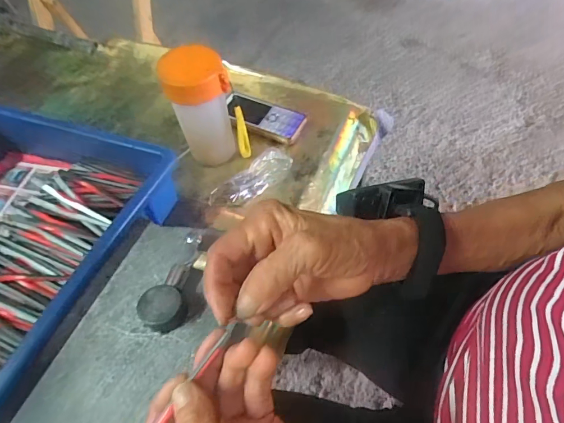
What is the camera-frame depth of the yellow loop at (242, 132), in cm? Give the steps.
Opposite edges: (236, 106), (247, 158)
True size across the line of sight: about 6.9 cm
Size in the image = sqrt((247 - 236)^2 + (158 - 106)^2) = 53 px
Focal length: about 380 px
Distance = focal length * true size / size in the image = 380 * 6.9 / 53 = 49.5 cm
